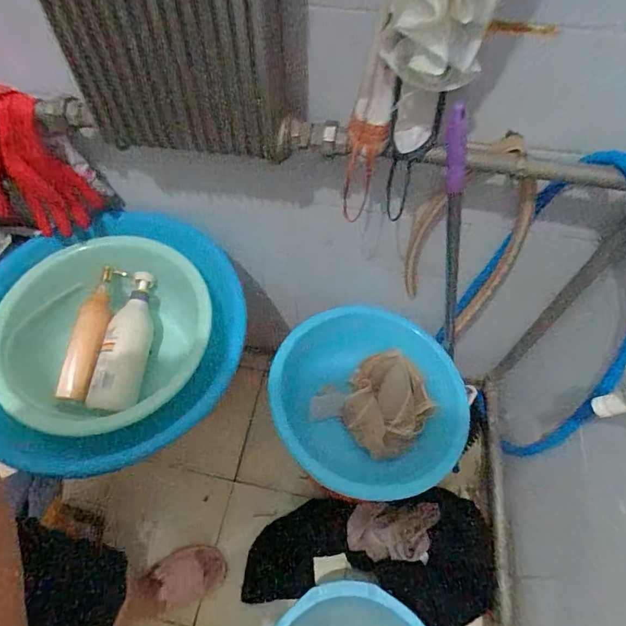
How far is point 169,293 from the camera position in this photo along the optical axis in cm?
86.0

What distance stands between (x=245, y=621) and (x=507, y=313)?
83.5cm

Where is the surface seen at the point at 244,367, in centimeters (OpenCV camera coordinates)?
(-17.8, 14.2, 113.8)

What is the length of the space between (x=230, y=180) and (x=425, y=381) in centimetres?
51.9

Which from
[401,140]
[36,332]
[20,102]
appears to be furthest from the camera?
[36,332]

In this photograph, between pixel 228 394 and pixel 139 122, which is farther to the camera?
pixel 228 394

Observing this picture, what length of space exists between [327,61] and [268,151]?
0.15 m

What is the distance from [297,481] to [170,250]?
64.1cm

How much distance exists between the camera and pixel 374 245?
81.4 centimetres

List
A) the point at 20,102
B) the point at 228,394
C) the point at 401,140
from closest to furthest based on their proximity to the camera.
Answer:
the point at 401,140 < the point at 20,102 < the point at 228,394

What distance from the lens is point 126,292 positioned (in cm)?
85.3

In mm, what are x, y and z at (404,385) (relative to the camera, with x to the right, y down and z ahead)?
(175, 139, 845)

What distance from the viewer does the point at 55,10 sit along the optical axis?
0.43 meters

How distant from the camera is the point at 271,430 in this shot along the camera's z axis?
112.4 cm

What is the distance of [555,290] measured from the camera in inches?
30.46

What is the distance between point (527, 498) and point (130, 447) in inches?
27.93

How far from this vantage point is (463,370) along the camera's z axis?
1031 millimetres

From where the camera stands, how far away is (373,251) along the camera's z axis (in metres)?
0.83

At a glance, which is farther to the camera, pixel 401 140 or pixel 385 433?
pixel 385 433

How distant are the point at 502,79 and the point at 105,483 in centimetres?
109.9

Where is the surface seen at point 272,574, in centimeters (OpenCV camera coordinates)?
(-8.9, 56.9, 96.1)

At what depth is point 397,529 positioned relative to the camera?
0.92 meters

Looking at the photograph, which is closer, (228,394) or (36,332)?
(36,332)
